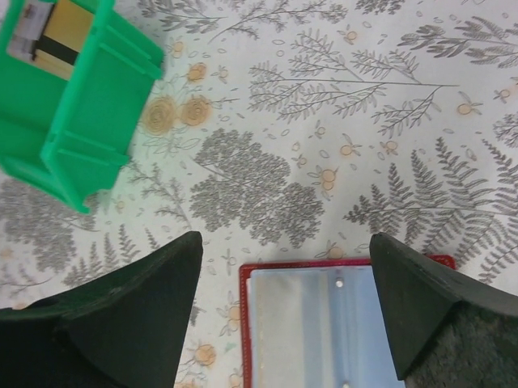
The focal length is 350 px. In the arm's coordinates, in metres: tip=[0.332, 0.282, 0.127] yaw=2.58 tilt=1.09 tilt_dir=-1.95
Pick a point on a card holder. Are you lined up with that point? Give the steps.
Card holder: pixel (316, 322)
Spot straight below the gripper: (341, 249)
Gap right in the picture ≈ -0.020 m
Gap up in the picture ≈ -0.053 m
Picture right, in the arm's axes = (cos(yaw), sin(yaw)) = (cos(2.58), sin(2.58)) = (-0.846, 0.533)
Picture up, in the arm's axes = (-sin(yaw), cos(yaw)) = (-0.533, -0.846)
Move = gap right × picture right + gap up × picture up = -0.020 × (-0.846, 0.533) + (-0.053) × (-0.533, -0.846) = (0.045, 0.034) m
New position = tip + move = (0.332, 0.282) + (0.045, 0.034) = (0.377, 0.316) m
Length of the move = √(0.045² + 0.034²) = 0.056 m
Lined up (within 0.02 m)? 0.056 ≥ 0.02, so no
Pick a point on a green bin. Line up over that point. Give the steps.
Green bin: pixel (68, 151)
Spot straight below the gripper: (341, 249)
Gap right in the picture ≈ -0.198 m
Gap up in the picture ≈ 0.076 m
Picture right, in the arm's axes = (cos(yaw), sin(yaw)) = (cos(2.58), sin(2.58)) = (-0.846, 0.533)
Picture up, in the arm's axes = (-sin(yaw), cos(yaw)) = (-0.533, -0.846)
Move = gap right × picture right + gap up × picture up = -0.198 × (-0.846, 0.533) + 0.076 × (-0.533, -0.846) = (0.127, -0.170) m
New position = tip + move = (0.332, 0.282) + (0.127, -0.170) = (0.459, 0.112) m
Length of the move = √(0.127² + (-0.170)²) = 0.212 m
Lined up before the move (within 0.02 m)? 0.212 ≥ 0.02, so no
